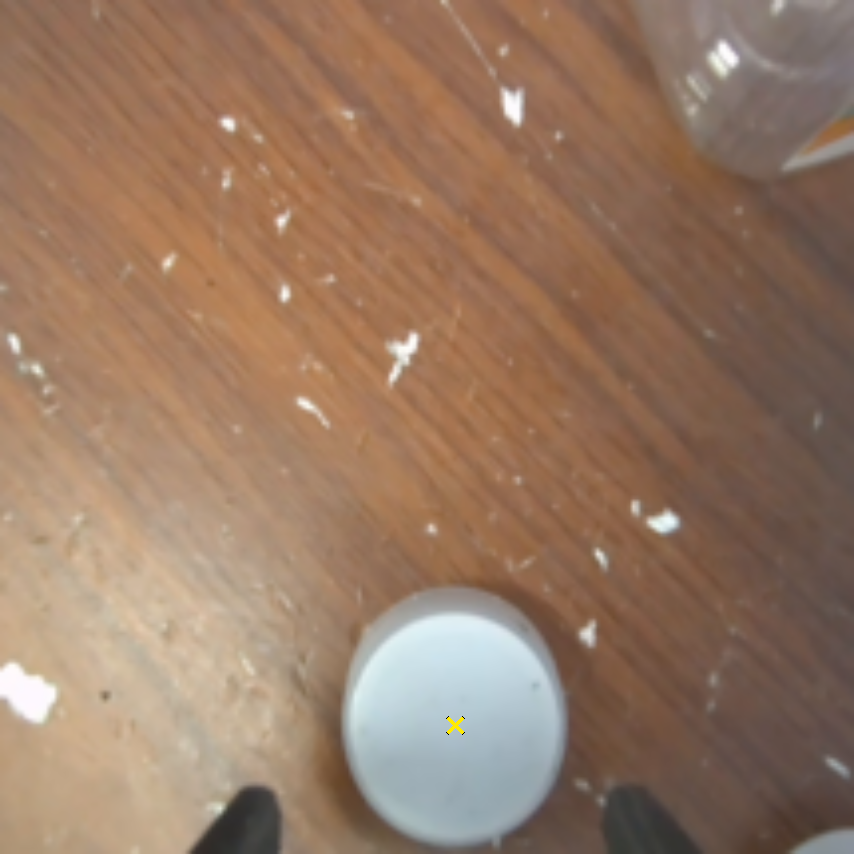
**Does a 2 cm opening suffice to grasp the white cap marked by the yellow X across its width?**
no

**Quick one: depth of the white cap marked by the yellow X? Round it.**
roughly 10 cm

